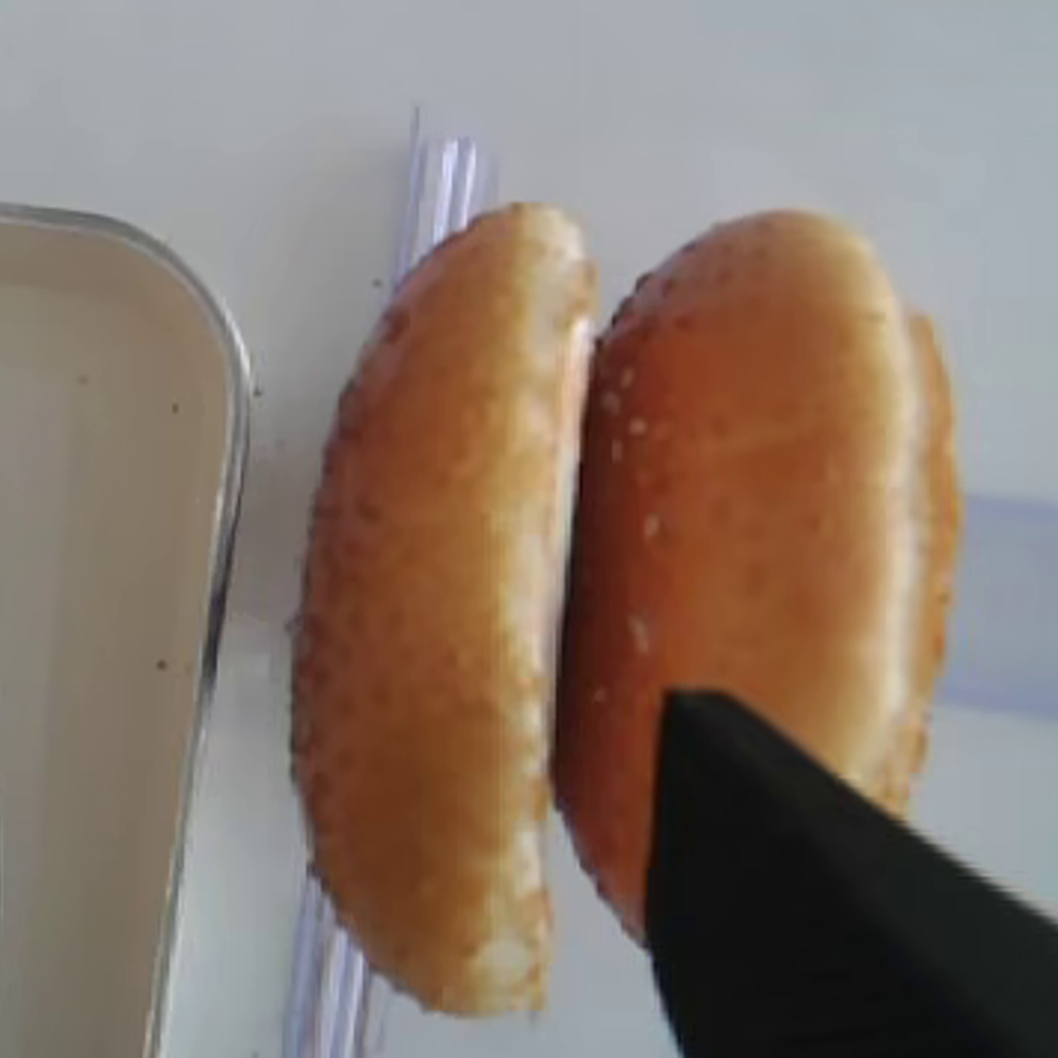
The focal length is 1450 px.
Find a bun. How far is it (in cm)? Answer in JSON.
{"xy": [444, 503], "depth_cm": 13.3}
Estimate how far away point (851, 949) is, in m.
0.083
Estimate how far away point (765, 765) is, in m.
0.103
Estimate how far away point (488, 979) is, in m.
0.142
